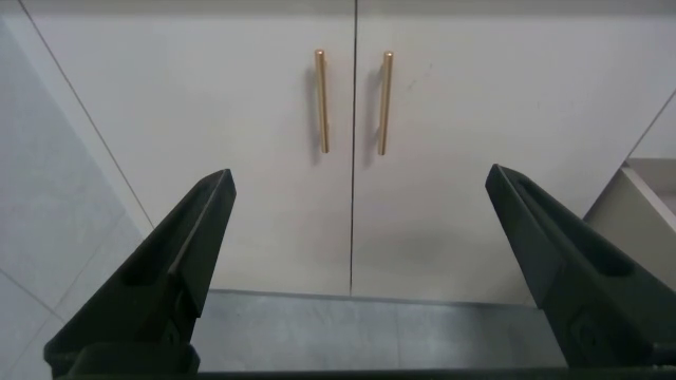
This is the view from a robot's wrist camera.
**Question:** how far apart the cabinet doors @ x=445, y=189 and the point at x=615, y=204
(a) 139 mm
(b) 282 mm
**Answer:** (b) 282 mm

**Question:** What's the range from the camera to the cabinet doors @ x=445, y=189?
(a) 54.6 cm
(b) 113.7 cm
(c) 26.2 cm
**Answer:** (a) 54.6 cm

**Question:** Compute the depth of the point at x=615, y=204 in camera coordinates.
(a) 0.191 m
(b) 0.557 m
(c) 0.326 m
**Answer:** (b) 0.557 m

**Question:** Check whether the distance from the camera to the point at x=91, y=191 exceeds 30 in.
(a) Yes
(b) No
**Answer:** (b) No

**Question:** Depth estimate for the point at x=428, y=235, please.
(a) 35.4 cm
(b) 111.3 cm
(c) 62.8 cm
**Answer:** (c) 62.8 cm

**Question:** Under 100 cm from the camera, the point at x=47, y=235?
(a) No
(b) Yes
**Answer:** (b) Yes

